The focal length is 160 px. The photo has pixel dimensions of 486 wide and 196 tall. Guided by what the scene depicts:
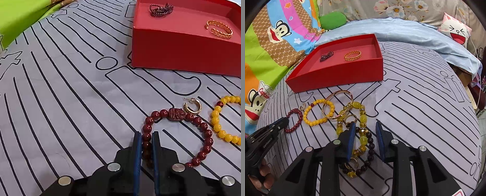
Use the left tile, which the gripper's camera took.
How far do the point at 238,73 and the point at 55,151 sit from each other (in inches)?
8.51

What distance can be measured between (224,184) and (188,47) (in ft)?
0.428

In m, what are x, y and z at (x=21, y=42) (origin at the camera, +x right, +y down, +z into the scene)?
(-0.175, -0.092, 0.226)

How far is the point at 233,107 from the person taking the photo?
0.140 m

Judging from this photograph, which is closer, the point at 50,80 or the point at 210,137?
the point at 210,137

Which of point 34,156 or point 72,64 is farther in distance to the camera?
point 72,64

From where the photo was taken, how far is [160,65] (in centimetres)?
16.9

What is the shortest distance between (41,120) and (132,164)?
101 millimetres

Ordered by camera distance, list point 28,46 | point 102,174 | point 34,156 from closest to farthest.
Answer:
point 102,174
point 34,156
point 28,46

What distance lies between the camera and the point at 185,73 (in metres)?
0.172

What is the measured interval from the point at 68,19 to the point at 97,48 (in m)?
0.125

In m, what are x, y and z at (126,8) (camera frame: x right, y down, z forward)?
(0.007, -0.187, 0.300)

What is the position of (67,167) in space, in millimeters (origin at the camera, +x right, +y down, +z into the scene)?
(-43, 54, 114)

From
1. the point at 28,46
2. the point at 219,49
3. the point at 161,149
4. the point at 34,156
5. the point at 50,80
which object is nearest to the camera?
the point at 161,149

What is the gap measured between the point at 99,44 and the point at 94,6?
0.172 m

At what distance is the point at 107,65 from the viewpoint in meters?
0.183

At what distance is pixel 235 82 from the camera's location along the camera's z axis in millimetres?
161

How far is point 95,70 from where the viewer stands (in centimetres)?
17.9

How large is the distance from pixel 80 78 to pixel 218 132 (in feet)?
0.489

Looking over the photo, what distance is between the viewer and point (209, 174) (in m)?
0.103

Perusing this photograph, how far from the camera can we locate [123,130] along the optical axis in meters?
0.133

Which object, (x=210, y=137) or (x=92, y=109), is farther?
(x=92, y=109)

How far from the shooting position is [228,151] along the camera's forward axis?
0.371 ft
